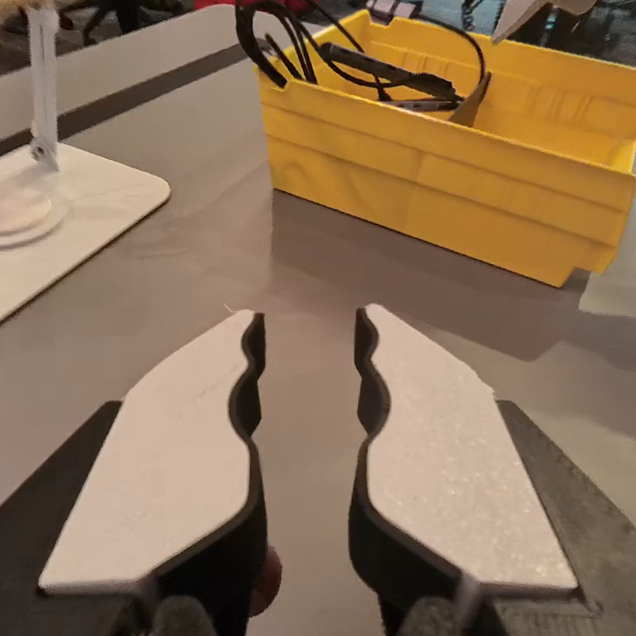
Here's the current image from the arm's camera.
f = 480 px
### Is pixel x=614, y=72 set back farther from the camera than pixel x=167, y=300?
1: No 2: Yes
2

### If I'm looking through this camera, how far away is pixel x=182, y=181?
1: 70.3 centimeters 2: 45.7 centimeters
2

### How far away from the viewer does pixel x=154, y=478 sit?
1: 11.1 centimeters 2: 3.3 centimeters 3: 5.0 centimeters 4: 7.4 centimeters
4

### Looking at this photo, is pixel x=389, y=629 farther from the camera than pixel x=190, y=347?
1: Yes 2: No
1

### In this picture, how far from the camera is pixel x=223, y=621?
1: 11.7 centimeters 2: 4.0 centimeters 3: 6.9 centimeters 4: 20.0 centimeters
4

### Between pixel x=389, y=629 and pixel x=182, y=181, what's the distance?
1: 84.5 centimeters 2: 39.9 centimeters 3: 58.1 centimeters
2

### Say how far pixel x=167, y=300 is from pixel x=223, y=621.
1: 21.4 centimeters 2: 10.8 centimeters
1

